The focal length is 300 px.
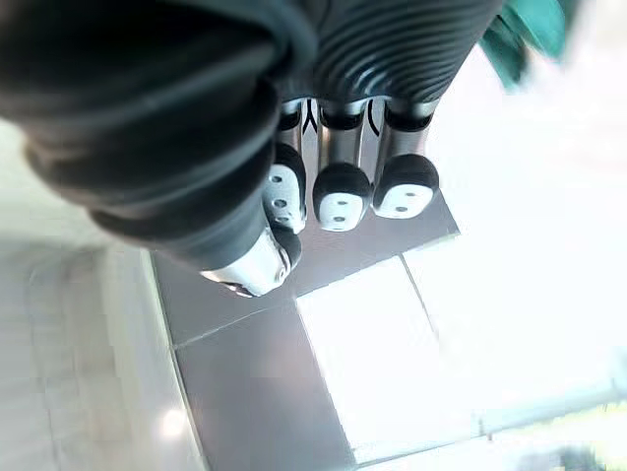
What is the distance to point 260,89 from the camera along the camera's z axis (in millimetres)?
64

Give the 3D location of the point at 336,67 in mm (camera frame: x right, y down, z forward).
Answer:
(6, -45, 83)

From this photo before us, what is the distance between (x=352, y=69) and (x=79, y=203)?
0.245ft

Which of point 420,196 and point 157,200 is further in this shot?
point 420,196

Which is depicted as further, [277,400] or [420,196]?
[277,400]

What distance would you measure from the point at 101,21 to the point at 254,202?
1.75 inches

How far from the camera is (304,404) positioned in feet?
4.70

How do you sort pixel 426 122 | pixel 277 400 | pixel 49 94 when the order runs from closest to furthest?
pixel 49 94 < pixel 426 122 < pixel 277 400

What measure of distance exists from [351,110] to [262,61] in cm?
6.6

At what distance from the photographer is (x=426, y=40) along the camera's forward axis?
7.8cm

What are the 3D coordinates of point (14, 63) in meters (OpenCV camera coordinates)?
(-0.044, -0.025, 0.042)

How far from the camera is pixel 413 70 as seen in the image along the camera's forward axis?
3.39 inches

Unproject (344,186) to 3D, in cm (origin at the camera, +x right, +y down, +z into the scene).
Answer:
(1.3, -2.1, 13.2)

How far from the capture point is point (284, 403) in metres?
1.44

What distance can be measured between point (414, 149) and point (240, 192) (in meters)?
0.08

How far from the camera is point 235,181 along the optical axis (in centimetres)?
7.1

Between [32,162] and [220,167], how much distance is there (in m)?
0.04

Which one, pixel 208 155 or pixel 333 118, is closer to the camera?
pixel 208 155

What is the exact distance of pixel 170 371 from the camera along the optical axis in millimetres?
1534

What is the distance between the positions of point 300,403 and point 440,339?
749 mm

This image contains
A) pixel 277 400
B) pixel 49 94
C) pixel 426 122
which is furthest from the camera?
pixel 277 400

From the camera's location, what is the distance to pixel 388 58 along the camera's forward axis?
3.22 inches

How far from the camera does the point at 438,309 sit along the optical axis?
143.1 centimetres
